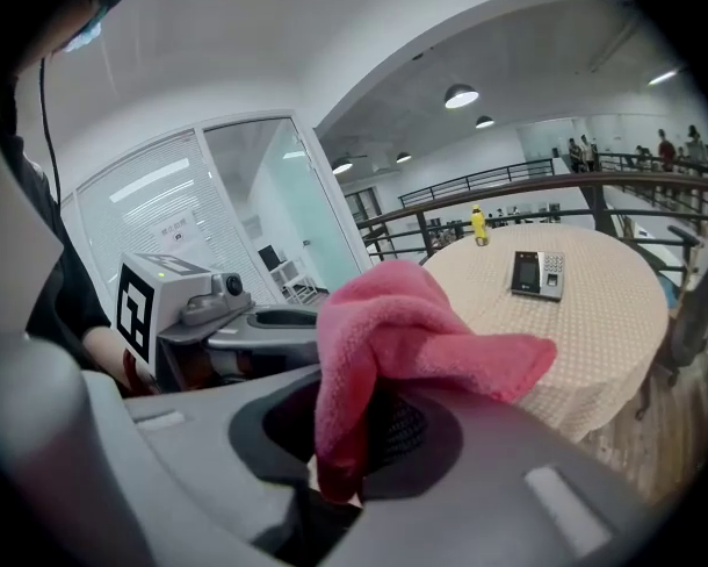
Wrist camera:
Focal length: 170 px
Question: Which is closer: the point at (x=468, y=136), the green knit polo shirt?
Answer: not in this picture

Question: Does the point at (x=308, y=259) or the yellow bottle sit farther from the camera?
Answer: the point at (x=308, y=259)

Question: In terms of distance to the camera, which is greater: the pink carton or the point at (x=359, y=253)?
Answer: not in view

